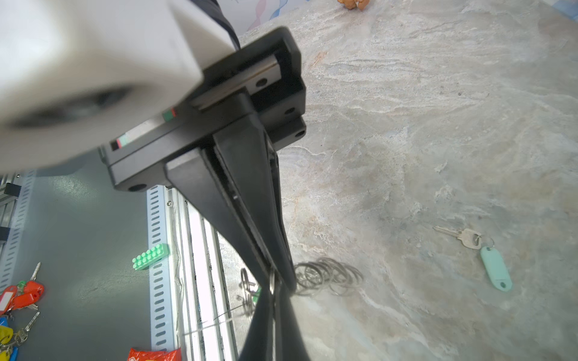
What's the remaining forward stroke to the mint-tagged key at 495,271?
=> 122mm or so.
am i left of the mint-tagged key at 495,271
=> yes
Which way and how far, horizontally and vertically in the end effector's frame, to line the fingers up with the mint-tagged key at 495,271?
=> Shift 279mm to the right and 124mm down.
